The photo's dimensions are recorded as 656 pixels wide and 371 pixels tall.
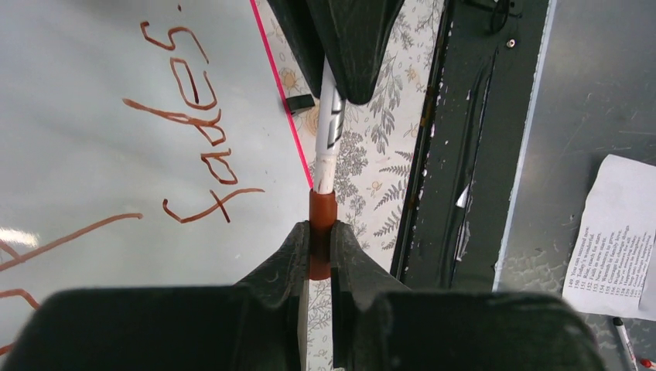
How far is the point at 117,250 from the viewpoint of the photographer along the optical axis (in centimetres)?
17.7

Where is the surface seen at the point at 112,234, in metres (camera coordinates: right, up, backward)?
(-0.116, -0.024, -0.176)

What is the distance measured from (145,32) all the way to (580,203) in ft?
1.667

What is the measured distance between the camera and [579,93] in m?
0.411

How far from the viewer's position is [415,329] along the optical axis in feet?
0.101

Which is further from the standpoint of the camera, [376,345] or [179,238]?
[179,238]

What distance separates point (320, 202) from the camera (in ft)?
0.447

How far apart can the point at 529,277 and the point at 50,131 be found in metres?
0.494

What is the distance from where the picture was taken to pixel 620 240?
44.2 cm

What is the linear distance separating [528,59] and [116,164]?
1.424 feet

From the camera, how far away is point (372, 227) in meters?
0.375

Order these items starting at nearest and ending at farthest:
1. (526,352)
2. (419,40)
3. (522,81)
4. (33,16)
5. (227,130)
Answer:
(526,352) < (33,16) < (227,130) < (419,40) < (522,81)

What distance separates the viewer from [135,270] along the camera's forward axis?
183 mm

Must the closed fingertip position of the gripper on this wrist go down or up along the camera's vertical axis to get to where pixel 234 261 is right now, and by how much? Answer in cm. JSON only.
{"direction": "down", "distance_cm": 3.4}

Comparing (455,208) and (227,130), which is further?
(455,208)

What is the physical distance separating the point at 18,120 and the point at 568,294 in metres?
0.571

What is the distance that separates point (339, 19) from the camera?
0.106 meters

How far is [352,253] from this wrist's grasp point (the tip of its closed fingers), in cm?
4.8

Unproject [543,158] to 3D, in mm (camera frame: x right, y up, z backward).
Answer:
(266, 38, -409)

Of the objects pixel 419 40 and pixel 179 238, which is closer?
pixel 179 238

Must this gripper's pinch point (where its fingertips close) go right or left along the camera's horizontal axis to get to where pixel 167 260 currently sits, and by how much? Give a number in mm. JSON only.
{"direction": "left", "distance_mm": 95}

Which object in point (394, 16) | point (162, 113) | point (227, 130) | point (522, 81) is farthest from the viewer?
point (522, 81)

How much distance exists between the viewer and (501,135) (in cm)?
39.4

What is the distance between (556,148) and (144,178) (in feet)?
1.481

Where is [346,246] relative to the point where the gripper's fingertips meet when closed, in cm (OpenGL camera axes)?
(0.8, 0.0, 4.2)

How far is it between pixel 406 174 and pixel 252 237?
0.646 feet

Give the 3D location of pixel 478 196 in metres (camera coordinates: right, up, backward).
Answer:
(0.178, -0.009, -0.396)
